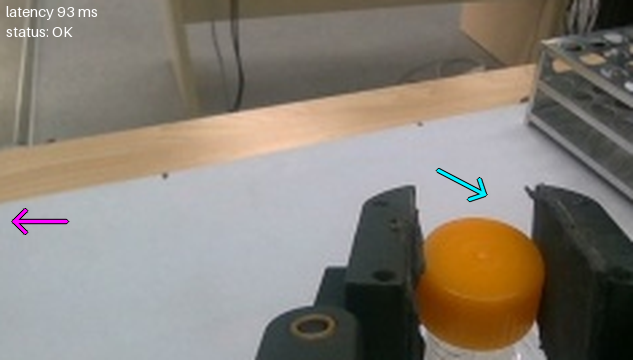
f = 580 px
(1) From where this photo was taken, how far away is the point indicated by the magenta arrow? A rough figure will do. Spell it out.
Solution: Thirty-nine centimetres.
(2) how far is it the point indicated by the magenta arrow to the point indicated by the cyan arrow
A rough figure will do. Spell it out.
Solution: Thirty centimetres.
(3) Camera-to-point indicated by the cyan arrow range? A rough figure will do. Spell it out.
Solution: Forty centimetres.
